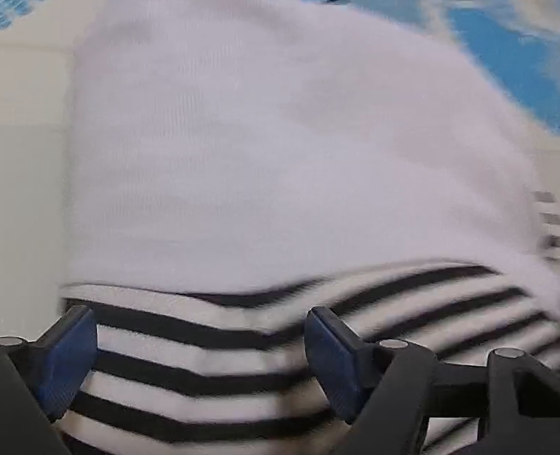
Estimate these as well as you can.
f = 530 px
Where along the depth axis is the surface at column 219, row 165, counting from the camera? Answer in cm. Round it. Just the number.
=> 19
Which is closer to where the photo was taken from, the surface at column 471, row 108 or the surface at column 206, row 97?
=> surface at column 206, row 97
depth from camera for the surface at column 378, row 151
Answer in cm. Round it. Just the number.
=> 22
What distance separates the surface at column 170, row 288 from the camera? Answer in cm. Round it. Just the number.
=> 17
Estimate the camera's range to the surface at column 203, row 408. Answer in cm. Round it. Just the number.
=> 16
